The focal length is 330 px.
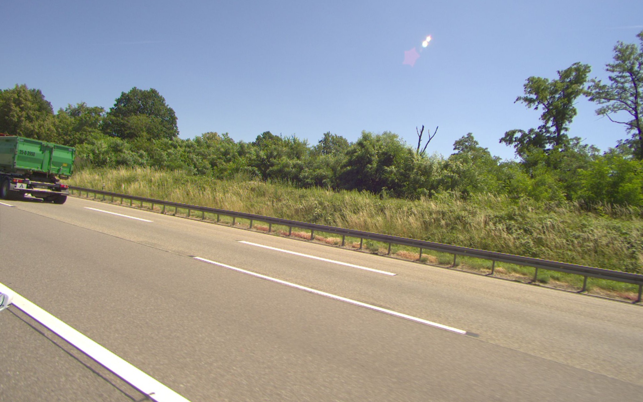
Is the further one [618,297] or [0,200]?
[0,200]

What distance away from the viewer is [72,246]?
757cm

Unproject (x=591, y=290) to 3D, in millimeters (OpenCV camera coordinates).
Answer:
(8755, 2539, 10786)

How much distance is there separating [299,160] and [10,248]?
29799mm

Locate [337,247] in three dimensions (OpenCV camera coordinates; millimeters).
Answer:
(675, 1649, 15103)

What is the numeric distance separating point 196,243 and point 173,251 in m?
2.14

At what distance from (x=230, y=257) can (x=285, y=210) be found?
10942 millimetres

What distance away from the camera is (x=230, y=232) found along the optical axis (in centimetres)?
1530

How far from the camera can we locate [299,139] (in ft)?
114

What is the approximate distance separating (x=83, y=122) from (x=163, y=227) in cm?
6567

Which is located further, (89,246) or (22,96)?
(22,96)

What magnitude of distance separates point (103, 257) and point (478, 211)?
15.5 metres

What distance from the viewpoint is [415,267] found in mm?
11468

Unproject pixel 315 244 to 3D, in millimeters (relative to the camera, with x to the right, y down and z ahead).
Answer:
(-336, 1505, 14961)

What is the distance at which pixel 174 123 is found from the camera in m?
75.3

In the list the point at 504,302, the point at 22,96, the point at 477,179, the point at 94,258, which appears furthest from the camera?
the point at 22,96

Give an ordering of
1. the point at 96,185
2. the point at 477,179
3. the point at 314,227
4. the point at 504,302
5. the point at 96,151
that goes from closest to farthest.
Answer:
the point at 504,302 → the point at 314,227 → the point at 477,179 → the point at 96,185 → the point at 96,151

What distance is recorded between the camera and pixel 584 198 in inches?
806

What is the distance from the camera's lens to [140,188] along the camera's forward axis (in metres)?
28.2

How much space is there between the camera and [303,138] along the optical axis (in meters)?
34.5

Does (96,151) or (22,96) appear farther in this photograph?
(22,96)

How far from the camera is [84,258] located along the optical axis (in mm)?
6422

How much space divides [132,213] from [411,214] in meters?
15.5
